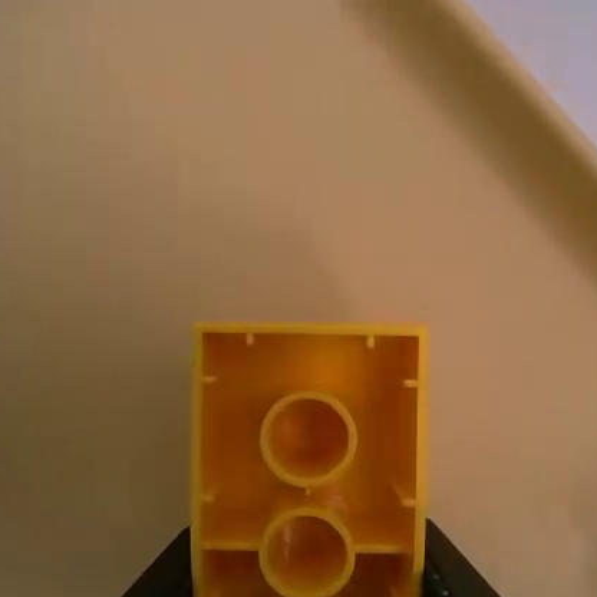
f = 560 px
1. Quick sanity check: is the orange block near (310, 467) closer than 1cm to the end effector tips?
no
